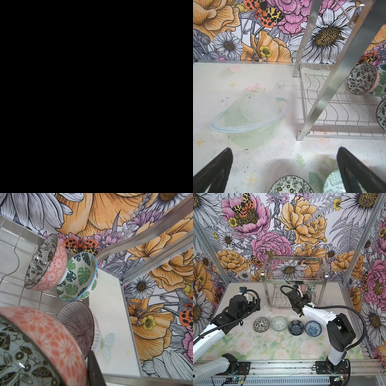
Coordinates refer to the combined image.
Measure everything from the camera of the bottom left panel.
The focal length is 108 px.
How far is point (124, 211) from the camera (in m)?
0.33
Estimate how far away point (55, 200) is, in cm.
30.1
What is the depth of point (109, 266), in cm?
54.6
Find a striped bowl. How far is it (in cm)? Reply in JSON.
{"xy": [77, 326], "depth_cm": 23.5}
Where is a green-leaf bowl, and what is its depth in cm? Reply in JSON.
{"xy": [79, 276], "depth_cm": 30.7}
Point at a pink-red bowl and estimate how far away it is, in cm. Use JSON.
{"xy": [17, 352], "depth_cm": 12.1}
